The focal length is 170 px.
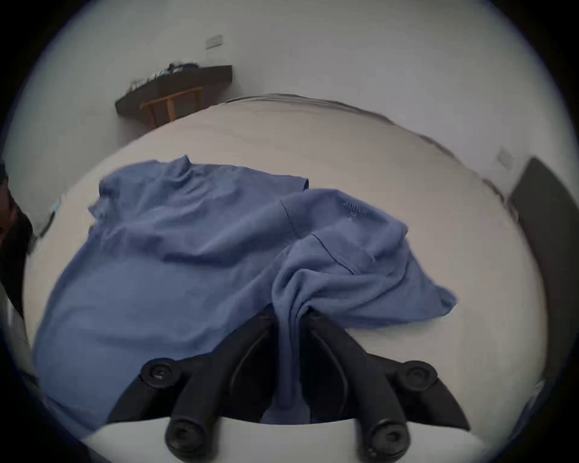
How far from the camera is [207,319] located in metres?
0.107

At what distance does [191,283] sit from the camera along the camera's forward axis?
0.398 ft

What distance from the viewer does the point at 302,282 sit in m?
0.120

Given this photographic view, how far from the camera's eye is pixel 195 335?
3.86 inches

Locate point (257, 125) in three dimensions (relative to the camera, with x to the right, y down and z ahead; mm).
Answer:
(-78, -259, 359)

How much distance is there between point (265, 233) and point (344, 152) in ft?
0.831

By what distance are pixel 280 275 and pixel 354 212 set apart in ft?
0.346

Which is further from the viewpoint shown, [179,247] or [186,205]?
[186,205]

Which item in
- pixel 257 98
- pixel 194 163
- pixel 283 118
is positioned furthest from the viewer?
pixel 257 98

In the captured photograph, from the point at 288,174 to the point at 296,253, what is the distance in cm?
13.4

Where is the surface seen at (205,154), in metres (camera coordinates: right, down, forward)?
(-0.144, -0.133, 0.252)

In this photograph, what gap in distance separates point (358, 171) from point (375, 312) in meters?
0.224

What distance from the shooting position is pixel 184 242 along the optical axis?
13.7cm

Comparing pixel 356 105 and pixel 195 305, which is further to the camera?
pixel 356 105

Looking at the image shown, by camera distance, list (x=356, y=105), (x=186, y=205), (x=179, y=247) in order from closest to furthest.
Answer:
(x=179, y=247) < (x=186, y=205) < (x=356, y=105)

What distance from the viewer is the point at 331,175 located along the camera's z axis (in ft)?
0.785

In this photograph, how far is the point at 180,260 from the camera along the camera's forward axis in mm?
131

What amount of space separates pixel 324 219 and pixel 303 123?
35.5cm

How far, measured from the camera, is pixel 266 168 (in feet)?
0.762

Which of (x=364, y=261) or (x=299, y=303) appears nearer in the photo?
(x=299, y=303)

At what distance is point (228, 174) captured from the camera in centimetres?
19.9

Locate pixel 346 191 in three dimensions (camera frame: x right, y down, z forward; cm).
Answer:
(7.6, -5.4, 21.8)

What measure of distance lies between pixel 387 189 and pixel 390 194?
0.013m
